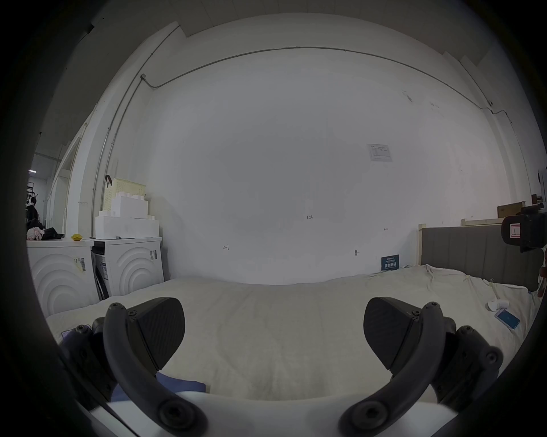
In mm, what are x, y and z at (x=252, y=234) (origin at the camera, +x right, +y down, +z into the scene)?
(-160, 114, 1192)

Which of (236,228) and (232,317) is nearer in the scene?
(232,317)

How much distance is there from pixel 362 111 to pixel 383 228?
1085mm

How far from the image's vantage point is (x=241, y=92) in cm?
130.2

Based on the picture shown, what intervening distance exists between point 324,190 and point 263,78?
137.6 cm

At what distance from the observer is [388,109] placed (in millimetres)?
1104

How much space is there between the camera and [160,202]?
1.329 m

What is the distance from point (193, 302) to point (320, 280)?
0.858 metres

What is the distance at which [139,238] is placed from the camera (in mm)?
967

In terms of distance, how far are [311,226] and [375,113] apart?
1268 mm

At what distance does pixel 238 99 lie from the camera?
1.299m

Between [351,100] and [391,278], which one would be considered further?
[351,100]

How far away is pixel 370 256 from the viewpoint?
3.515 feet

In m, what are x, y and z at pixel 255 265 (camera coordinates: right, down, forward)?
(-0.142, 0.346, 1.171)

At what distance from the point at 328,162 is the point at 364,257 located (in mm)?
785

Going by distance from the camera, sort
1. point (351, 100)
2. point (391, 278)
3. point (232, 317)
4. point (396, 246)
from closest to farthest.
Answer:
point (232, 317)
point (391, 278)
point (396, 246)
point (351, 100)

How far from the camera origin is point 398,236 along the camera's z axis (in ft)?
3.444

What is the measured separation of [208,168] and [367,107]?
158.6 cm

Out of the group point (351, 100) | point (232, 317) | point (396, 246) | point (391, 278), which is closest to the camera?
point (232, 317)

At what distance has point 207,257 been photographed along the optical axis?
4.018 ft

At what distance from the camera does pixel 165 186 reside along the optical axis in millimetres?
1333

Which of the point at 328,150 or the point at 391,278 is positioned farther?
the point at 328,150

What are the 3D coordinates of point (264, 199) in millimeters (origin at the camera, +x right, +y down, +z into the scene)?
(-73, -148, 1201)
